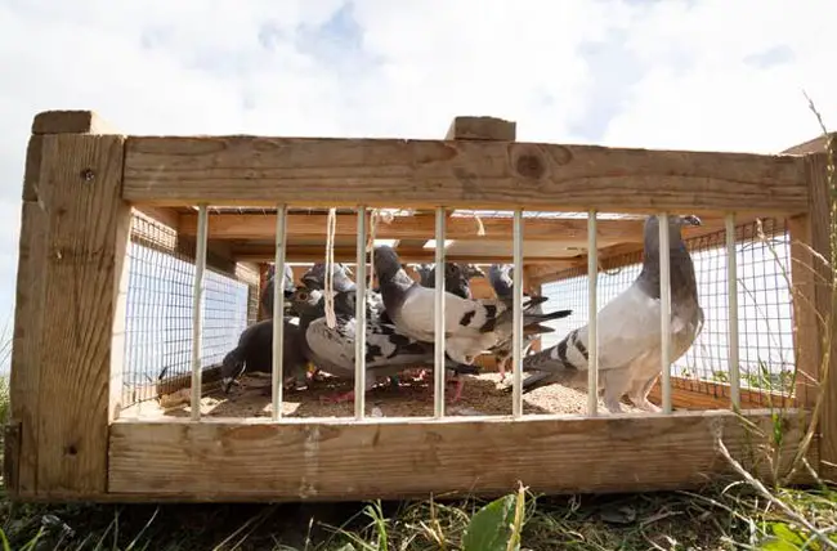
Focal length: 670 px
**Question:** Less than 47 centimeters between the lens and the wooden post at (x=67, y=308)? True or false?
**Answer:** false

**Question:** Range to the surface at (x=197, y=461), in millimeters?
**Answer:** The camera is 808 millimeters from the surface at (x=197, y=461).

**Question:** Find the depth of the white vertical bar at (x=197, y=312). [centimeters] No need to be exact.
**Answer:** It's 83 centimeters away.

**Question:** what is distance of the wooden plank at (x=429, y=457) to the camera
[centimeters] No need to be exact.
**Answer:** Looks like 83 centimeters.

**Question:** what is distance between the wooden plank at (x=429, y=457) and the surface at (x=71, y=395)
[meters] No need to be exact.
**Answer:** ~0.43 meters

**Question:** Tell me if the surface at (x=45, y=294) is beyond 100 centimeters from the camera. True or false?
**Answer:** false

